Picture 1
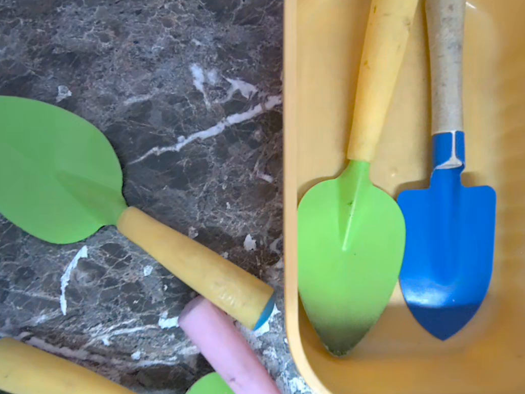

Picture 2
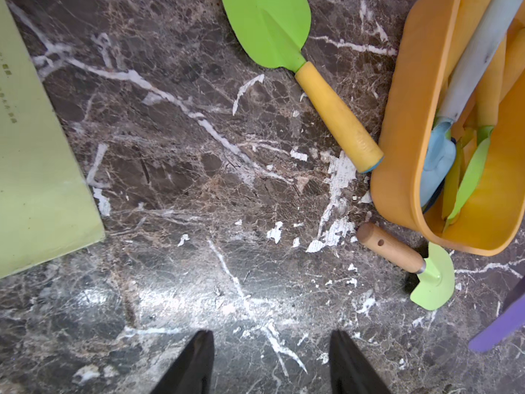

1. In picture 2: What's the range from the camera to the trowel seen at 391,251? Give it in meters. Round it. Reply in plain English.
Its depth is about 0.25 m.
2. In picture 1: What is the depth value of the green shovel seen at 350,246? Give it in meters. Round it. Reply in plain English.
Somewhere near 0.22 m.
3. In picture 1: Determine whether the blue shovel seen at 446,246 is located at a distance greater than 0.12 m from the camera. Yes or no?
Yes
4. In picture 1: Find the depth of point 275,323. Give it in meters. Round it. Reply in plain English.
0.22 m or so.
